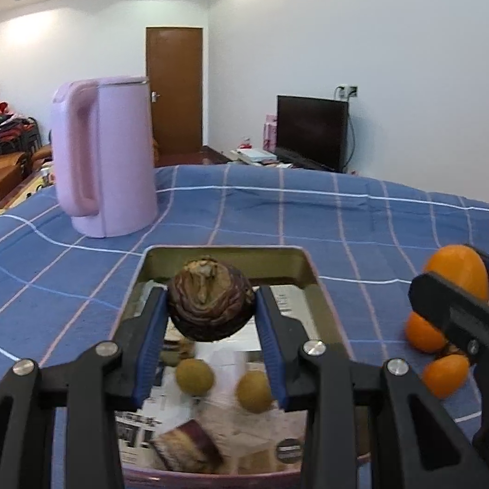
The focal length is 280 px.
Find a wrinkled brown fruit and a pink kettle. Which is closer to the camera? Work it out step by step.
Wrinkled brown fruit: at (212, 298), depth ~ 10.7 cm
Pink kettle: at (101, 120), depth ~ 30.7 cm
Comparison: 10.7 < 30.7
Closer: wrinkled brown fruit
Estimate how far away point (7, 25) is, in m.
2.602
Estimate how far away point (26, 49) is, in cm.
289.9
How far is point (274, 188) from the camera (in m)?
0.425
